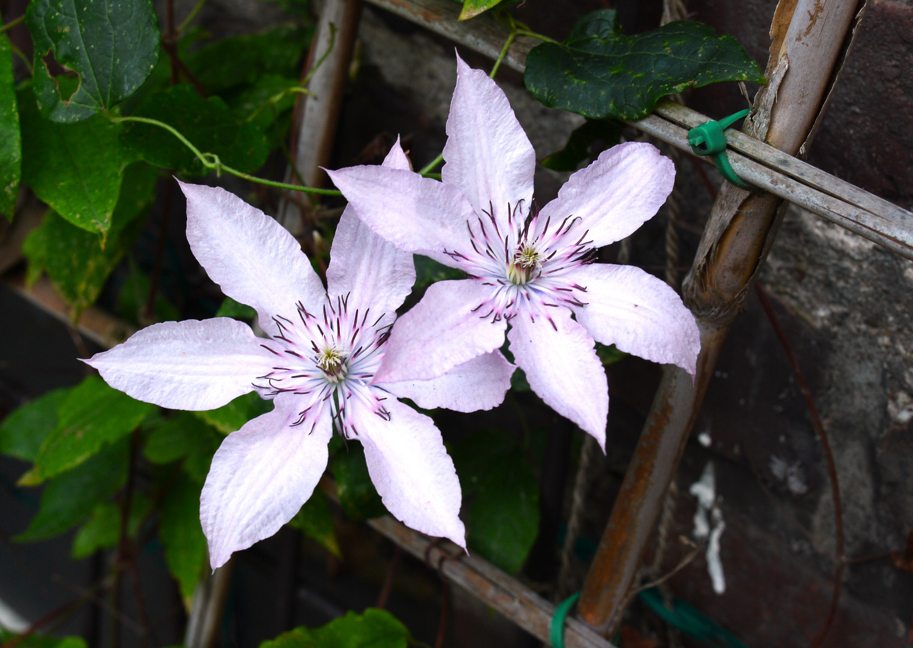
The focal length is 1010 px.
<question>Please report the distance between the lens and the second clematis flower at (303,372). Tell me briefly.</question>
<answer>About 324 millimeters.</answer>
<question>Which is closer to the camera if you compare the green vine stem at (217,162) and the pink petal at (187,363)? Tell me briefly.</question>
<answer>The pink petal, I think.</answer>
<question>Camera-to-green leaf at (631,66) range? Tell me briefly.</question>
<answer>About 335 millimeters.</answer>
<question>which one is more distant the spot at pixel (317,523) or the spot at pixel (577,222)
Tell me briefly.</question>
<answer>The spot at pixel (317,523) is further away.</answer>
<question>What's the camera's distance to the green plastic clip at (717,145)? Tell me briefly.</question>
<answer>Maybe 311 millimeters.</answer>
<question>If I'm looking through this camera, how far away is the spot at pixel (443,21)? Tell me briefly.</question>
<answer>Roughly 367 millimeters.</answer>
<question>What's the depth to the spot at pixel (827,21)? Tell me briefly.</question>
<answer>Around 297 millimeters.</answer>
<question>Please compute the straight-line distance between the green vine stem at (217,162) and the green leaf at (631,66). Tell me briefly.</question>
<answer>Close to 147 millimeters.</answer>
